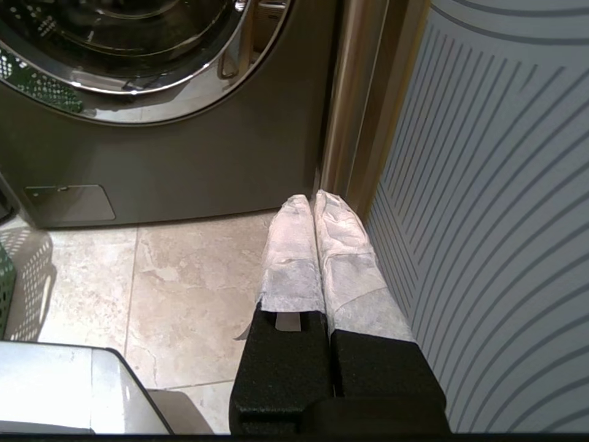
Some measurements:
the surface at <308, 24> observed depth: 64.4 centimetres
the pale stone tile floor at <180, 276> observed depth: 84.7 centimetres
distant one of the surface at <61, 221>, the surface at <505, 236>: The surface at <61, 221>
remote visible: No
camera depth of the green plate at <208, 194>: Not visible
